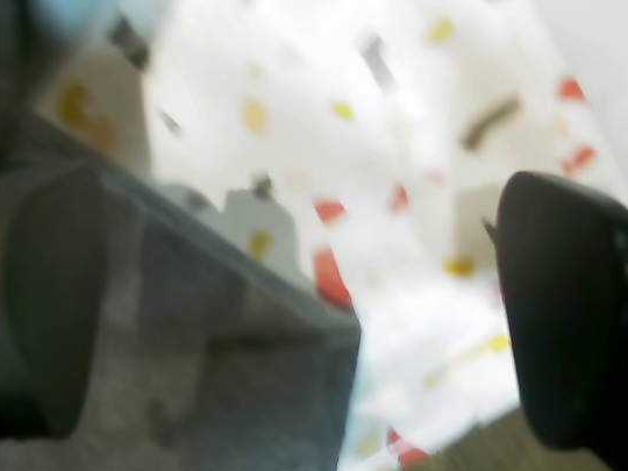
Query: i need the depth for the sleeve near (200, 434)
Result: 19.1 cm
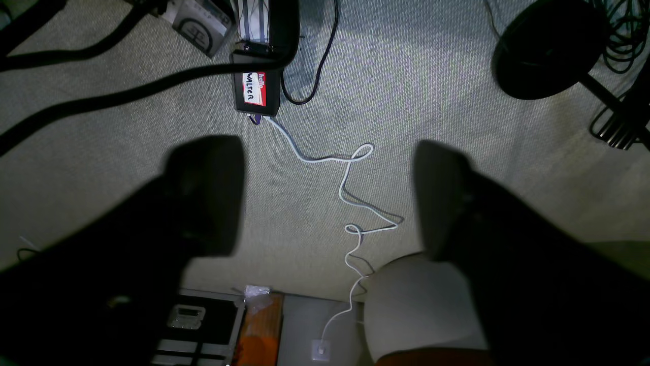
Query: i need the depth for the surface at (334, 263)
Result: 120.2 cm
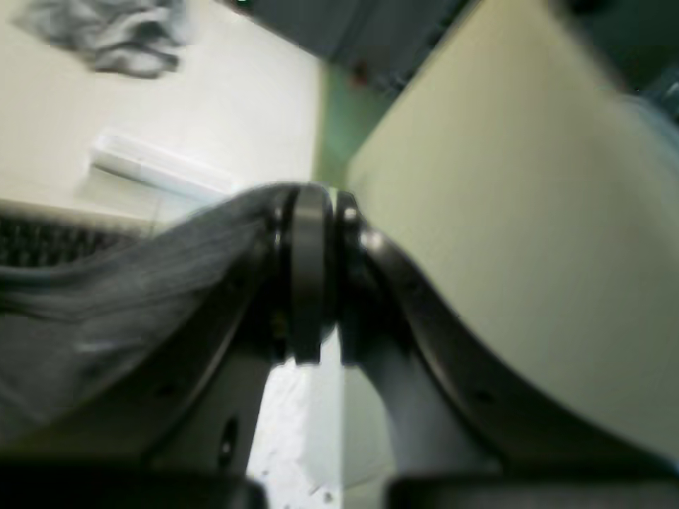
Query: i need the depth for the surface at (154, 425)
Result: 5.0 cm
